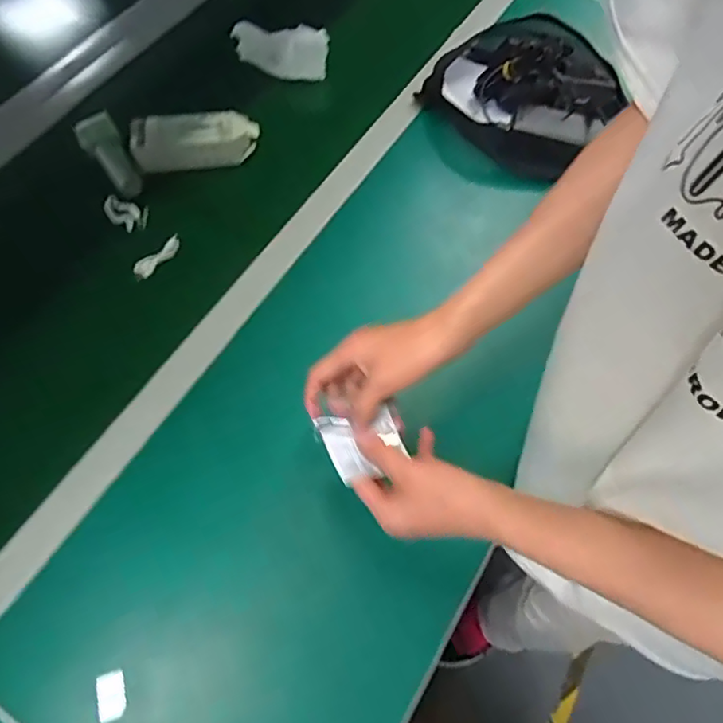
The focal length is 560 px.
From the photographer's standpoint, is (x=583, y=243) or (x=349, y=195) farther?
(x=349, y=195)

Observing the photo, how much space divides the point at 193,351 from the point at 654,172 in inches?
18.77

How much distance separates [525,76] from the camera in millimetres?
729

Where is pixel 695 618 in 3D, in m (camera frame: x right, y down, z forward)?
(0.182, 0.140, 0.305)

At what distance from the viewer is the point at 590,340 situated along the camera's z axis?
0.41m

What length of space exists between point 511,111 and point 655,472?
1.984 ft

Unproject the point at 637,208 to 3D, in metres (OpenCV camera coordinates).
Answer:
(0.157, -0.087, 0.319)

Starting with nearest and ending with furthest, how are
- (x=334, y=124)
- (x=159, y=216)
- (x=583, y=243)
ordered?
(x=583, y=243)
(x=159, y=216)
(x=334, y=124)

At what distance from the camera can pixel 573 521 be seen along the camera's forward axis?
1.188 feet

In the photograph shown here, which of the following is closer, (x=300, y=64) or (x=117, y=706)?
(x=117, y=706)

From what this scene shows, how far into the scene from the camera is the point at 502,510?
384mm

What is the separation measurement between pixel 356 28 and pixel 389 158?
0.48 meters

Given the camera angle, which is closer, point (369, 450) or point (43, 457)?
point (369, 450)

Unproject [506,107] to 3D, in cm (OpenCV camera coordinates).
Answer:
(20.0, -35.2, 77.2)

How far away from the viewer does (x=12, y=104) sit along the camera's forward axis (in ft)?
2.41

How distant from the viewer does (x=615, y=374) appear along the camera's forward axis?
39.2cm

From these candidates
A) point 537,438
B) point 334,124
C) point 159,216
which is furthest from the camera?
point 334,124

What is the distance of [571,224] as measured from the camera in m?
0.40

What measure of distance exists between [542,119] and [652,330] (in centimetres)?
48.2

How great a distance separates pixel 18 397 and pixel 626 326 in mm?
669

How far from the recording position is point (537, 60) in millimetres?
699

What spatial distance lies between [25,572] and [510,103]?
79.4 cm

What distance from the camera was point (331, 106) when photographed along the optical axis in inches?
46.05
